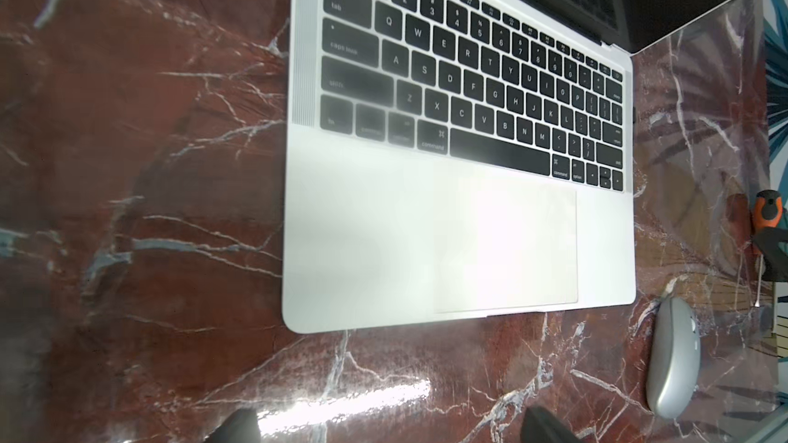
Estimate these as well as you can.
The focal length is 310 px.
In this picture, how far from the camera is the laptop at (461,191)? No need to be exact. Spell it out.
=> Nineteen centimetres.
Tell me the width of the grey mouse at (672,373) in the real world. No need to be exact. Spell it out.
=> Five centimetres.
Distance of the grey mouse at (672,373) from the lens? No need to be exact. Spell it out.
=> Twenty-nine centimetres.
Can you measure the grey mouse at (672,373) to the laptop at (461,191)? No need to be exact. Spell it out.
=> Twenty-nine centimetres.
